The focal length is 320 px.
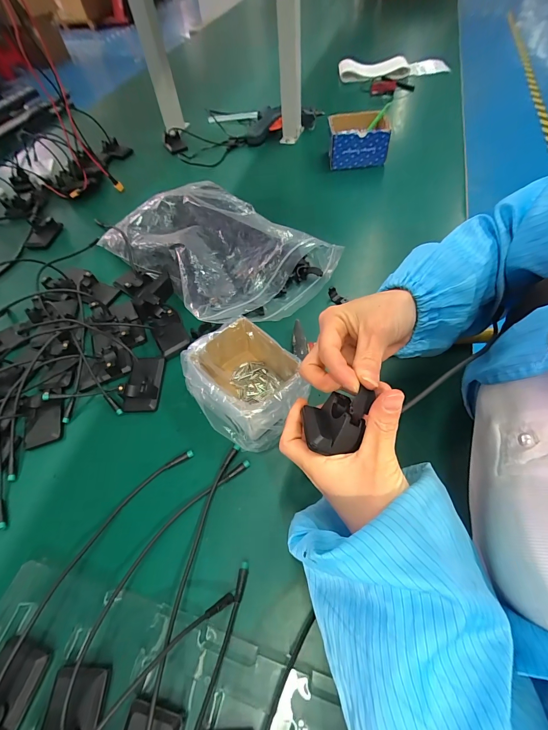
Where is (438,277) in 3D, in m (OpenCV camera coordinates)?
(0.141, -0.075, 0.272)

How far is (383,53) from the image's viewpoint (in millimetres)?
1728

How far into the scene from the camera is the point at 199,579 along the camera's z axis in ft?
1.059

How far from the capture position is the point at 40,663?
11.33 inches

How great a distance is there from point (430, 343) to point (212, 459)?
0.275 meters

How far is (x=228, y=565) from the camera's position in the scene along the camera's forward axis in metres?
0.329

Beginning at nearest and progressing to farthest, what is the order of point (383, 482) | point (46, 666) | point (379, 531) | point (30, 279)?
point (379, 531), point (383, 482), point (46, 666), point (30, 279)

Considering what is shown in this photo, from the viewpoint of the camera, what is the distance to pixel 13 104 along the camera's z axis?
1.239 meters

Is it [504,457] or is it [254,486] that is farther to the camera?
[254,486]

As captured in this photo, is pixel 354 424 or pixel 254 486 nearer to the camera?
pixel 354 424

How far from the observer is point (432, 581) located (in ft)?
0.553

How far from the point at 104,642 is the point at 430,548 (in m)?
0.315

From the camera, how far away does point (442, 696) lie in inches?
6.74

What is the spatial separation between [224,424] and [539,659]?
0.307 metres

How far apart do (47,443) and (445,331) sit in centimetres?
48.6

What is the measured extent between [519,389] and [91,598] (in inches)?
16.71

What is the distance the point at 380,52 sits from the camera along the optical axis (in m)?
1.709

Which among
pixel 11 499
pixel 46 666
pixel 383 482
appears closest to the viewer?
pixel 383 482

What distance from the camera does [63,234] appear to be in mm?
693

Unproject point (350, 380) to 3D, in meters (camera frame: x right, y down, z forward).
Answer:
(0.054, 0.011, 0.225)

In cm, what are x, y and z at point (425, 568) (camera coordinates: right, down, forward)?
(8.2, 11.0, 17.2)

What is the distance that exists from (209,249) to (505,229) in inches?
16.17

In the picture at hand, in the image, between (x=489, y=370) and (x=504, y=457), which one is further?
(x=489, y=370)
